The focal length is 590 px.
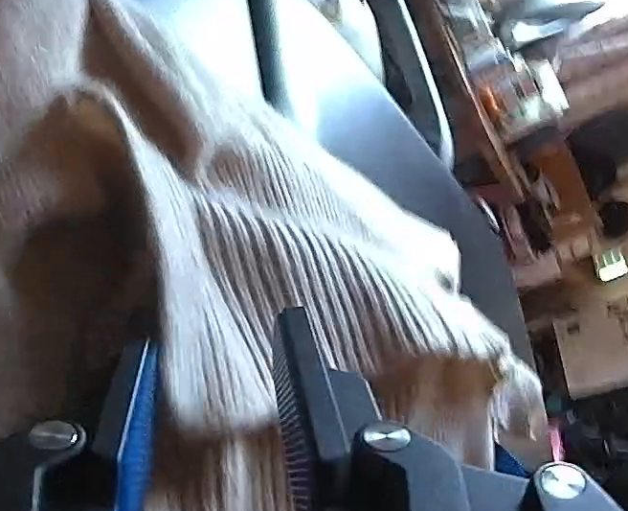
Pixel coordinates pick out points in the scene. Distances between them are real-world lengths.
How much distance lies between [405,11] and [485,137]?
407 millimetres

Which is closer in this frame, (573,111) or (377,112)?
(377,112)

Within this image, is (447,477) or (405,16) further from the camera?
(405,16)

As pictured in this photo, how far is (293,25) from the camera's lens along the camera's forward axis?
16.88 inches

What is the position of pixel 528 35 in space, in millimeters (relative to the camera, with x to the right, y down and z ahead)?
(681, -639, 1639)

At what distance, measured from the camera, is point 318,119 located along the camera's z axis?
16.06 inches

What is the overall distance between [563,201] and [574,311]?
2.987 feet

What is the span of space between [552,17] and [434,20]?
502mm

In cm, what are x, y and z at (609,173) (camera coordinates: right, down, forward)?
(149.5, -35.2, 268.1)

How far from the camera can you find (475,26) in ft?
4.773

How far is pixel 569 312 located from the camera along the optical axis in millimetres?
2956

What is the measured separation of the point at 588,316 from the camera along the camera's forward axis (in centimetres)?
291.9

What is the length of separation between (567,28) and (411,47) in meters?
0.926

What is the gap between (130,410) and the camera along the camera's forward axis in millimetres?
91

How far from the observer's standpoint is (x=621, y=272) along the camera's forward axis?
287.2 cm

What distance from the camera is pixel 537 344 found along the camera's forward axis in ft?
9.568

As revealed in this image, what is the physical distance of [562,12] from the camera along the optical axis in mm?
1636

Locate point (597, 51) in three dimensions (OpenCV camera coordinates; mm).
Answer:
(932, -602, 1652)

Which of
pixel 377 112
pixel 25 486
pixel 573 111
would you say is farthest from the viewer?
pixel 573 111

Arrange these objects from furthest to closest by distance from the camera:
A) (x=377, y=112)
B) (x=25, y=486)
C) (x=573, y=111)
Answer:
(x=573, y=111) → (x=377, y=112) → (x=25, y=486)

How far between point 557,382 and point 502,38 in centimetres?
191.9

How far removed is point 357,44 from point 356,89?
1.434 feet

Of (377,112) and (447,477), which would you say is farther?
(377,112)
